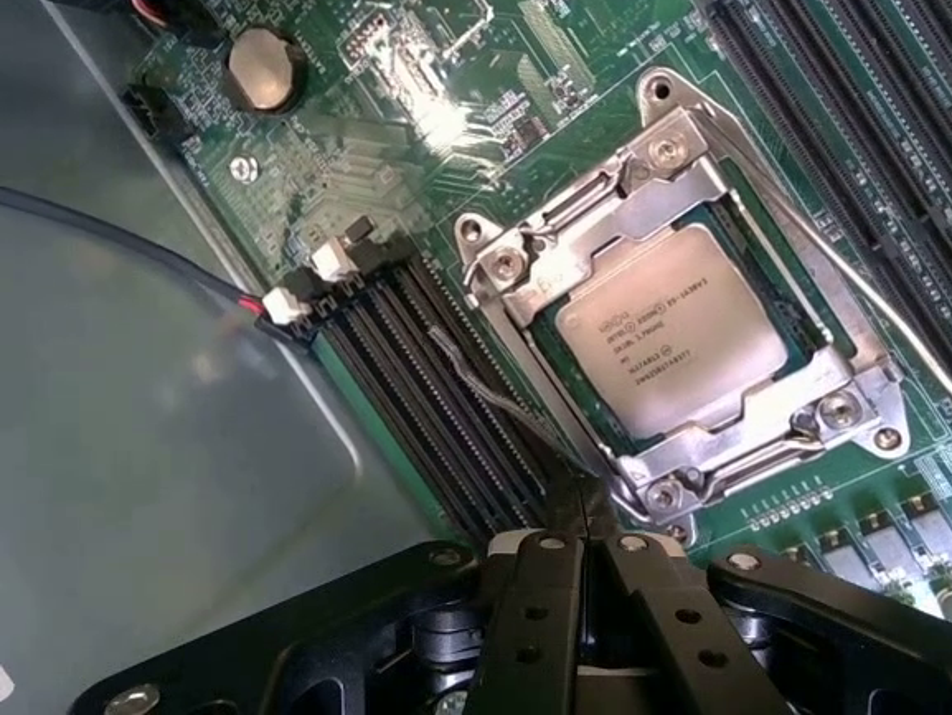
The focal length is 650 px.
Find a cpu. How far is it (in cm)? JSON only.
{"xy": [670, 329], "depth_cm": 15.0}
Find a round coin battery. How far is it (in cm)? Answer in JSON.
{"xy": [263, 70], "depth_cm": 16.9}
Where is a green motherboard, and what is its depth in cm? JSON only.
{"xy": [411, 73], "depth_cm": 16.3}
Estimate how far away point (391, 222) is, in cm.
17.4
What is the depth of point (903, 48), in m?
0.13
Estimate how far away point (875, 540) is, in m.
0.15
